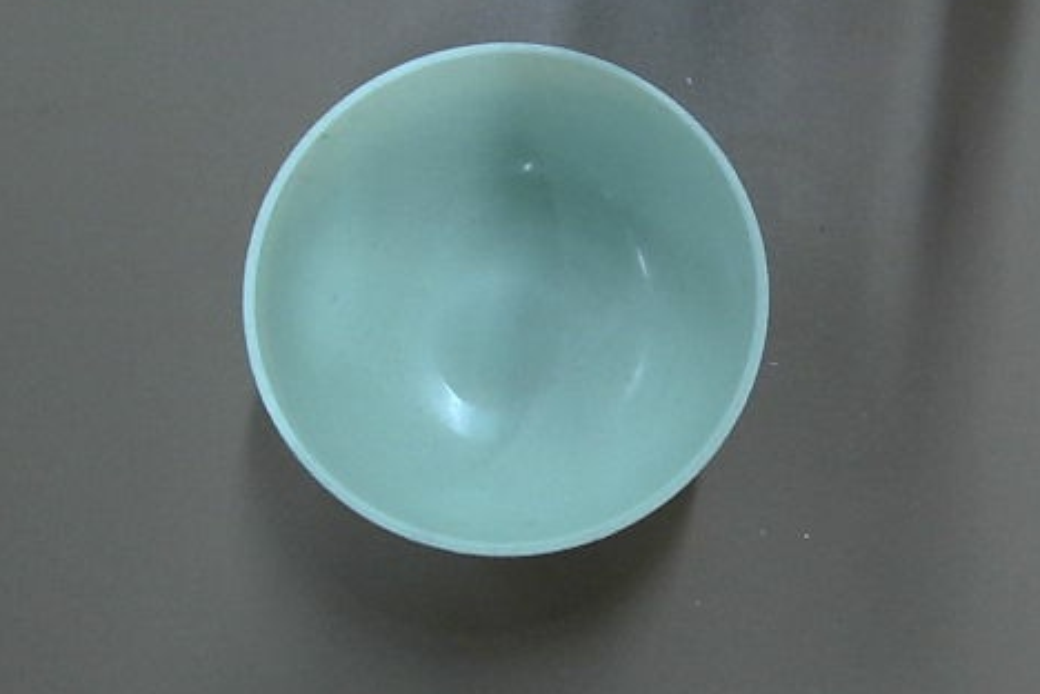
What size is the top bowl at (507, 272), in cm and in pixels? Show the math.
Actual size ≈ 13.4 cm
Edge pixels: (245, 300), (765, 300)
Size in pixels = 765 − 245 = 520 px
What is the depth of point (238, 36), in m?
0.34
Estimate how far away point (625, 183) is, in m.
0.30
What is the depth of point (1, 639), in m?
0.30
